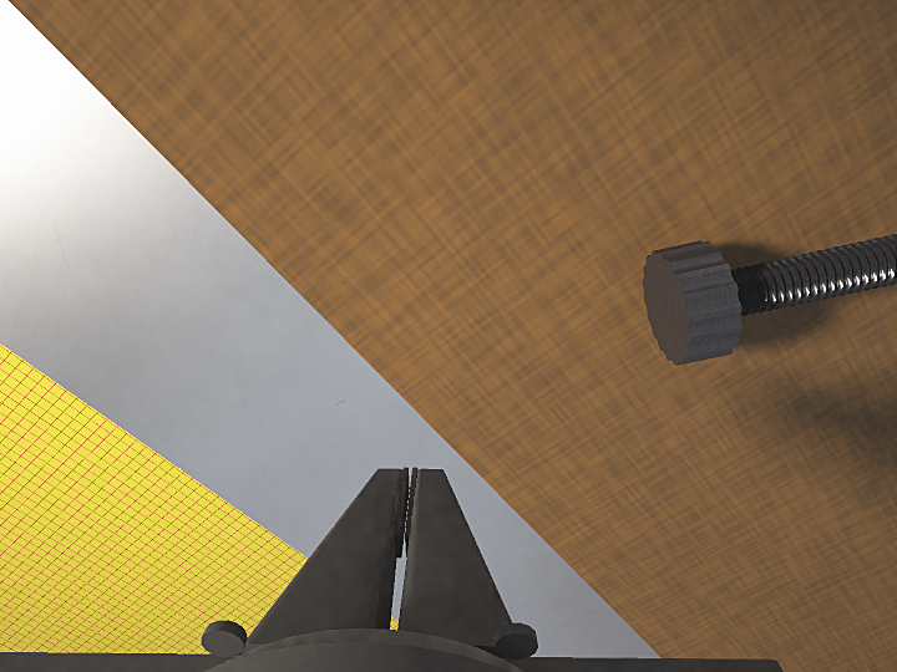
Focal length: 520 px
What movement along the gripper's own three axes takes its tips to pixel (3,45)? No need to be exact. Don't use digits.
left one hundred twenty-two millimetres, up eighty-eight millimetres, forward eighty-three millimetres

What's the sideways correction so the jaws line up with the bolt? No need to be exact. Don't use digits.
right eighty-five millimetres

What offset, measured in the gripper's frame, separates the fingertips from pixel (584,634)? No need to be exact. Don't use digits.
right seventy-seven millimetres, down one hundred seventy-seven millimetres, forward eighty-two millimetres

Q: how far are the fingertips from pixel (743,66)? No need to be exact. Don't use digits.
one hundred fifty-six millimetres

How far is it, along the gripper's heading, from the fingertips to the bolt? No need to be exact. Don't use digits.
fifty-two millimetres

